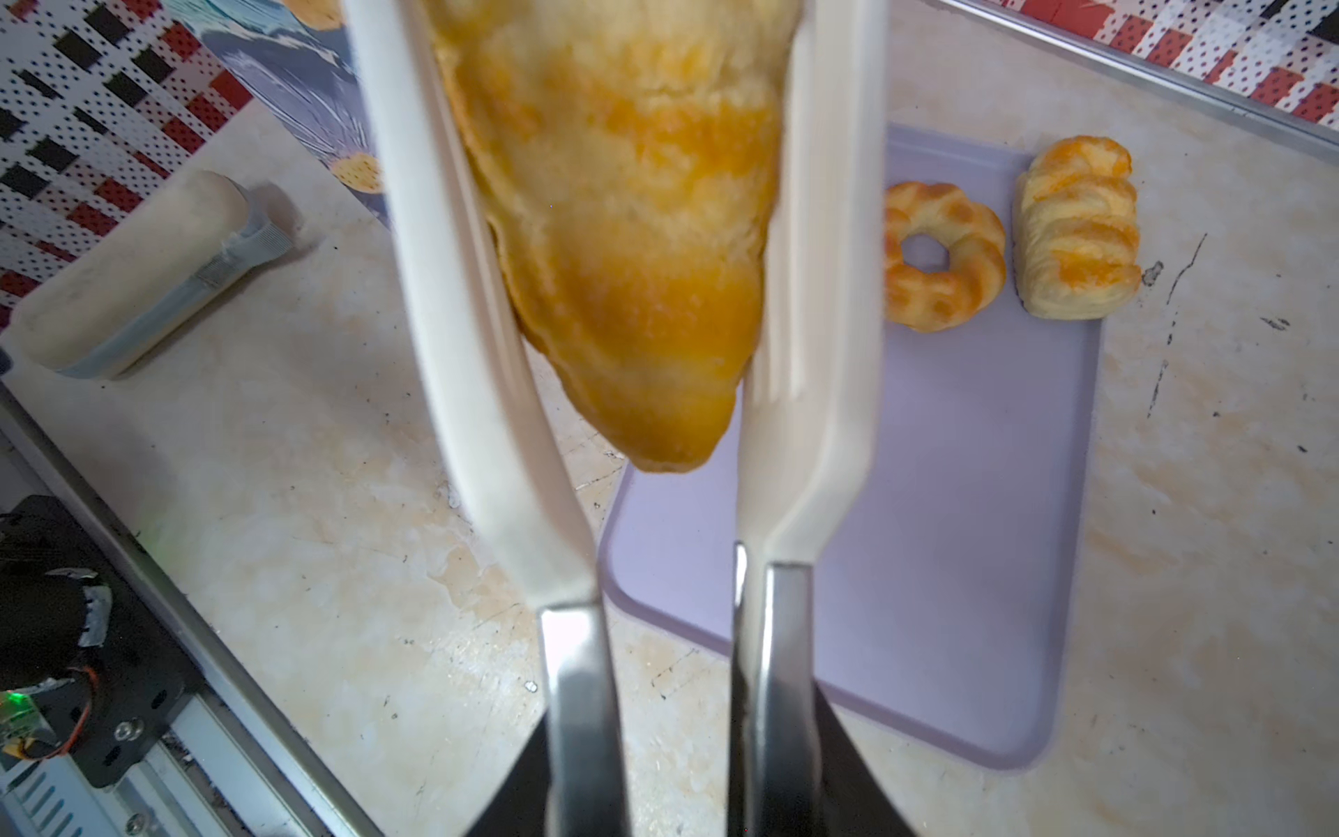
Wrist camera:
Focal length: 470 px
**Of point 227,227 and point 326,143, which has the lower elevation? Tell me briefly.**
It's point 227,227.

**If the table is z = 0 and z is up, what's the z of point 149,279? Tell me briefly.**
Its height is 41 millimeters.

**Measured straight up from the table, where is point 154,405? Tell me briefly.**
It's 0 millimeters up.

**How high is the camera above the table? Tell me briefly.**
It's 310 millimeters up.

